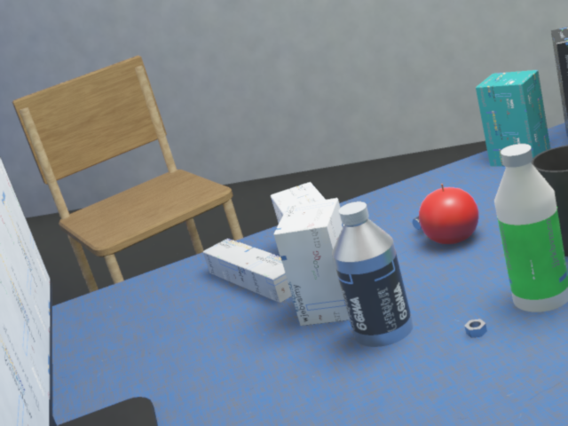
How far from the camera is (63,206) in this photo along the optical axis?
266.3 centimetres

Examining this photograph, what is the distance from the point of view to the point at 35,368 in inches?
31.45

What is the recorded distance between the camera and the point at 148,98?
107.62 inches

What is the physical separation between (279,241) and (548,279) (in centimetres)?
29.6

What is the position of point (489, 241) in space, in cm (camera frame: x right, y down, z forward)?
(26.2, 3.7, 110.2)

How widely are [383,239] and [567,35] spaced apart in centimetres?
53.6

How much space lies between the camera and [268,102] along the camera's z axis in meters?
3.835

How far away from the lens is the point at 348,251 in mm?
910

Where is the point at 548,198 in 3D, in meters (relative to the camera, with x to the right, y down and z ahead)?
(0.270, -0.015, 0.880)

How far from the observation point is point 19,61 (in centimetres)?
404.1

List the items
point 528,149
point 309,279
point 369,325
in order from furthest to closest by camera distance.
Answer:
point 309,279 > point 369,325 > point 528,149

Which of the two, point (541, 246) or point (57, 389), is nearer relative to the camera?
point (541, 246)

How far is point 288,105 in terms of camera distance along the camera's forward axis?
381.7cm

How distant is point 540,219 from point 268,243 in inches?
19.53

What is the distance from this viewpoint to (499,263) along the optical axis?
3.423 ft

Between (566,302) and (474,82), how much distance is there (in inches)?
109.33

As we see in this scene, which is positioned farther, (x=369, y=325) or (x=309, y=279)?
(x=309, y=279)
